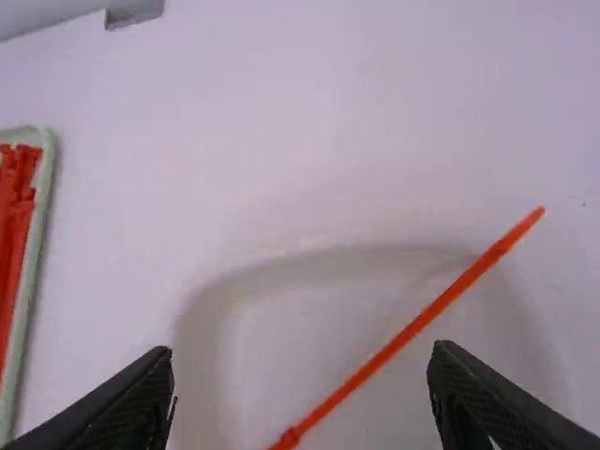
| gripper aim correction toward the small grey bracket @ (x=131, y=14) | left: 166 mm, then up: 106 mm |
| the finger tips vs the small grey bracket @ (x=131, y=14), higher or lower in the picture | lower |
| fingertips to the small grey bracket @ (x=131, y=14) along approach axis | 336 mm |
